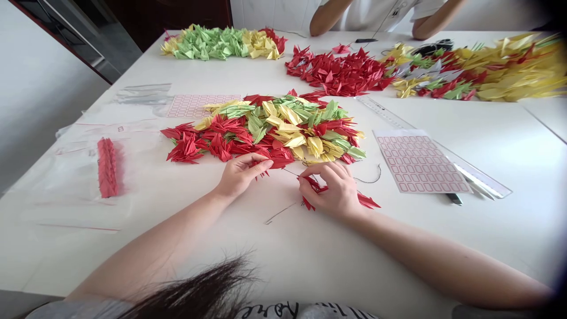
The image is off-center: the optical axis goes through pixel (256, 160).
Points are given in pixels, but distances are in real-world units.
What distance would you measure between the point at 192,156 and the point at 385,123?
486mm

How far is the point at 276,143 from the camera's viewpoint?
307 mm

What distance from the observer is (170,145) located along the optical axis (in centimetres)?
34.4

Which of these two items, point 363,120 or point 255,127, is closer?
point 255,127

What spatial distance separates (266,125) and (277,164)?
0.173 metres

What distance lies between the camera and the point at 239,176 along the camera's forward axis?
0.718 ft

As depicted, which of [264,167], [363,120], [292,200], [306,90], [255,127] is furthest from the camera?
[306,90]

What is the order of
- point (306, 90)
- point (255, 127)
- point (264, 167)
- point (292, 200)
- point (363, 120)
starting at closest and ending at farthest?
point (264, 167)
point (292, 200)
point (255, 127)
point (363, 120)
point (306, 90)

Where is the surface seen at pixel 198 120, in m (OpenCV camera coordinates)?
(-0.156, -0.141, 0.374)

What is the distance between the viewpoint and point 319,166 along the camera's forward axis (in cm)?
21.2

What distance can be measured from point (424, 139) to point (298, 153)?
12.18 inches

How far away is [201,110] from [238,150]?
0.213 metres

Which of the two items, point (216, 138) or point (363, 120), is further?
point (363, 120)

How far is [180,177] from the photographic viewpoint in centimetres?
30.7

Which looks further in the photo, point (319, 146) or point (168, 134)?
point (168, 134)

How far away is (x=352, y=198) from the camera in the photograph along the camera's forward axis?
0.665ft

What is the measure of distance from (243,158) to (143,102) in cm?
41.6

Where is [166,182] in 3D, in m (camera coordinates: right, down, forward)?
(-0.194, 0.064, 0.301)

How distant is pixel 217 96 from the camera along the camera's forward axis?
0.418 m

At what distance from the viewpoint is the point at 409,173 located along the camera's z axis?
0.295 metres

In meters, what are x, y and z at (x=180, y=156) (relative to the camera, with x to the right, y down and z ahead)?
(-0.162, -0.012, 0.296)

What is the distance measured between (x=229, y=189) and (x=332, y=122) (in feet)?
0.890

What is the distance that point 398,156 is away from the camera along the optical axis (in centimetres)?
31.2
